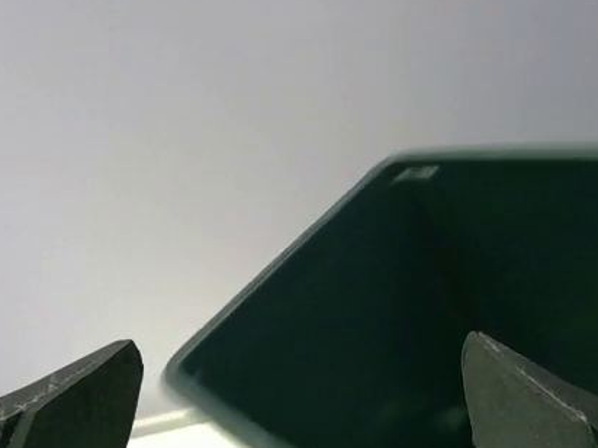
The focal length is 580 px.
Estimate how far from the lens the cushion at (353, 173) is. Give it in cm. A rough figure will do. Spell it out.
not in this picture
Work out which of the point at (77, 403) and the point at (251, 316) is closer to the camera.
the point at (77, 403)
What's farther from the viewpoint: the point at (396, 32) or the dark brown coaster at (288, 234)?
can't see any dark brown coaster
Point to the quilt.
no quilt in view
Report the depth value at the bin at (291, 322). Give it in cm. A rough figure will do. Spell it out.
thirty-nine centimetres
